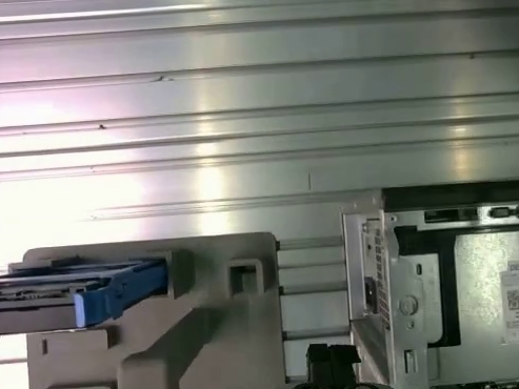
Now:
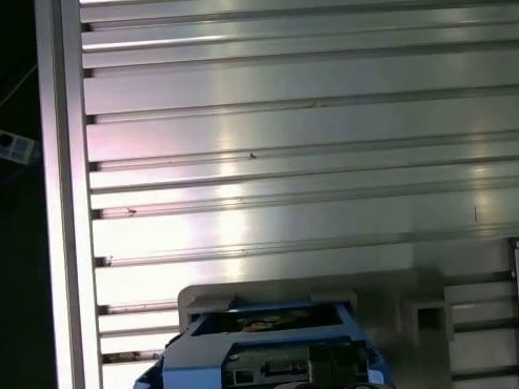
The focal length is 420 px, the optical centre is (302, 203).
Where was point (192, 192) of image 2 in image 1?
[44, 160]
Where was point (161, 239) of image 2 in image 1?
[15, 203]
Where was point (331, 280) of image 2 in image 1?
[170, 242]
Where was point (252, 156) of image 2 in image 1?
[101, 126]
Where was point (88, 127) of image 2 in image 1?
out of view
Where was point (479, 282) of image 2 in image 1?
[314, 246]
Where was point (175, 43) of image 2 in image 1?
[31, 21]
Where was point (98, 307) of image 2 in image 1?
out of view
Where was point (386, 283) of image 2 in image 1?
[222, 246]
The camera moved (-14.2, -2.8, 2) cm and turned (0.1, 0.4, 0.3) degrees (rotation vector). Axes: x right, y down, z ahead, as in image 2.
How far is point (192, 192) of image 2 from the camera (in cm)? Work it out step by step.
Same point in image 1: (44, 160)
Lens distortion: small
Corrected for the turn = (44, 160) rotated by (-0.1, -0.4, -0.3) degrees = (40, 162)
Disparity in x = 40 − 192 = -152 px
Pixels from centre = 40 − 302 = -262 px
Depth = (focal length × move right − pixels from centre × move ahead) / disparity = (420 × (-14.2) − (-262) × 2) / (-152) = (-5964 − (-524)) / (-152) = -5440 / (-152) = 35.8 cm
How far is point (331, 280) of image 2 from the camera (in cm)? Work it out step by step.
Same point in image 1: (170, 242)
Lens distortion: small
Corrected for the turn = (170, 242) rotated by (-0.1, -0.4, -0.3) degrees = (167, 244)
Disparity in x = 167 − 331 = -164 px
Pixels from centre = 167 − 302 = -135 px
Depth = (focal length × move right − pixels from centre × move ahead) / disparity = (420 × (-14.2) − (-135) × 2) / (-164) = (-5964 − (-270)) / (-164) = -5694 / (-164) = 34.7 cm
